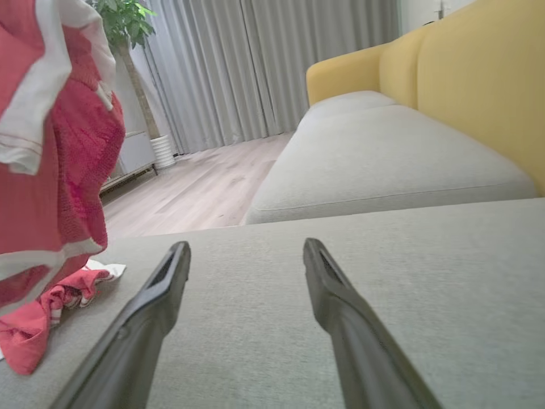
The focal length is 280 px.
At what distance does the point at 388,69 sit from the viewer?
2079mm

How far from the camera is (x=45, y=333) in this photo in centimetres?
26.5

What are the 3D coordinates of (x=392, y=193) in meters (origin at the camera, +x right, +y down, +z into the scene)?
(0.227, -0.018, 0.563)

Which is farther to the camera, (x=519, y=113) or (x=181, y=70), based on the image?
(x=181, y=70)

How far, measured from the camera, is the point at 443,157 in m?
0.623

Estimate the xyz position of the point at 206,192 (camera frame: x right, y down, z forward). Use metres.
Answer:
(-0.487, -0.088, 2.040)

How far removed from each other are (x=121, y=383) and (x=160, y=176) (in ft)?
10.542

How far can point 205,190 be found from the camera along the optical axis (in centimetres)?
209.7

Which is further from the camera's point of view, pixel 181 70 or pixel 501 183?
pixel 181 70

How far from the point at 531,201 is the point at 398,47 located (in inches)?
66.13

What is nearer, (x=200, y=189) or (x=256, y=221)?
(x=256, y=221)

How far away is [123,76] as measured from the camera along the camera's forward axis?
10.351 ft

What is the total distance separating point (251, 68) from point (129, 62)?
4.619 feet

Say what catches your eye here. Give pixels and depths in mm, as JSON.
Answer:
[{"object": "yellow backrest", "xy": [504, 85], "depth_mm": 666}, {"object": "cushion", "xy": [69, 360], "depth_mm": 245}, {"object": "potted plant", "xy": [124, 23], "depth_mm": 2847}]

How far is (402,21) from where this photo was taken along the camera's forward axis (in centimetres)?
292.5

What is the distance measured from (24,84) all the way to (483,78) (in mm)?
935

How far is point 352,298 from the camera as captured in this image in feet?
0.253

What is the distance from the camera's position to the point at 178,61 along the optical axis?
3.621 m
